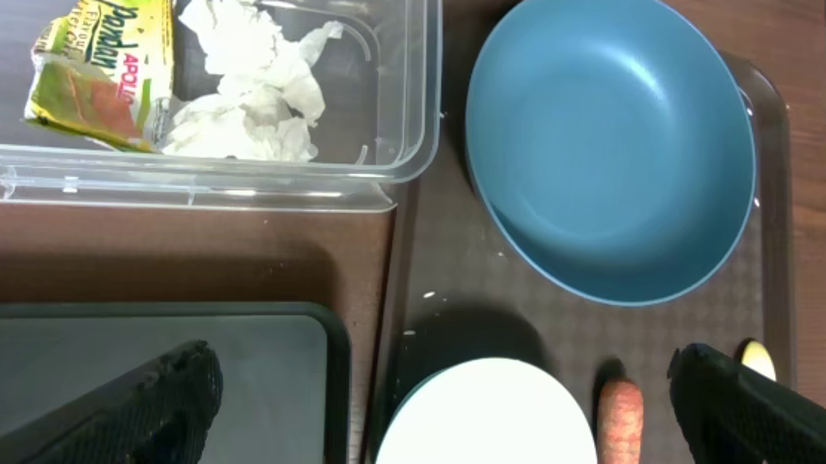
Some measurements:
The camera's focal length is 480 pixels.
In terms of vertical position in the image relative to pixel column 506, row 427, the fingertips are further up.
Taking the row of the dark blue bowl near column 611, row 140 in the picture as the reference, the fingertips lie below it.
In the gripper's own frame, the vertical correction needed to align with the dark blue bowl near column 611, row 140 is 0.042 m down.
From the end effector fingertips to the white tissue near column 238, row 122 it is 0.202 m.
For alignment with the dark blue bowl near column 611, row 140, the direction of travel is right.
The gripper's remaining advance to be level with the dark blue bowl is 0.258 m.
